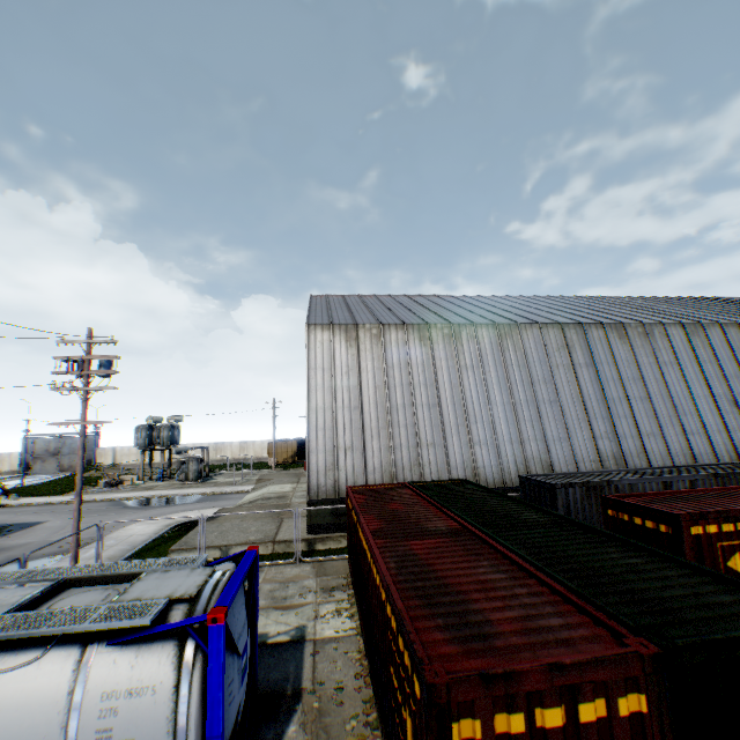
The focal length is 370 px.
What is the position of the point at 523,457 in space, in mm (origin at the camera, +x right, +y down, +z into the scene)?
(8262, 4708, 19953)

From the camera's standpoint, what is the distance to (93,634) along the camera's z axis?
17.0 ft

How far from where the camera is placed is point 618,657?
3893 millimetres

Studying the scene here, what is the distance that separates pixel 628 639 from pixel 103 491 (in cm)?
4445

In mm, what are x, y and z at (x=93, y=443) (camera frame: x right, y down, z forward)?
(-44743, 11863, 59781)

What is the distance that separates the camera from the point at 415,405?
2034 centimetres

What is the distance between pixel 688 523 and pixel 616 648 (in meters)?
7.54

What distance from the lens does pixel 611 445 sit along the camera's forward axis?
20797 mm

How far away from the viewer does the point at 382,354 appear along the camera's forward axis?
21.2m

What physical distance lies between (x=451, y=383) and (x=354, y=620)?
1332cm

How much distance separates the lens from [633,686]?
3.89m

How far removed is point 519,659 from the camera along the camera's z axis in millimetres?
4059

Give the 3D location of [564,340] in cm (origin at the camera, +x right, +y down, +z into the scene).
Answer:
(1213, -184, 2303)

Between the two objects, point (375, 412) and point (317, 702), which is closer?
point (317, 702)

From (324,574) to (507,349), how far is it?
15.8m

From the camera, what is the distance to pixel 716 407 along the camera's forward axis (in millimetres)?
22484

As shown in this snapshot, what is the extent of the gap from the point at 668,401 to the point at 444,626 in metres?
24.5

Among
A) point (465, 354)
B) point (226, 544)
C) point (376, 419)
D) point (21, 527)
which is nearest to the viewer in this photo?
point (226, 544)

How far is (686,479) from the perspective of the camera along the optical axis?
14898 mm

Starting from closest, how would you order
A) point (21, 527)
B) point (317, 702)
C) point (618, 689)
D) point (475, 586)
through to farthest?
point (618, 689) < point (475, 586) < point (317, 702) < point (21, 527)

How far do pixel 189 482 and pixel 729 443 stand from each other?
146 feet

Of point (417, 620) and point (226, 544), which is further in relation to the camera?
point (226, 544)

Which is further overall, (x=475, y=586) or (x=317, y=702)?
(x=317, y=702)
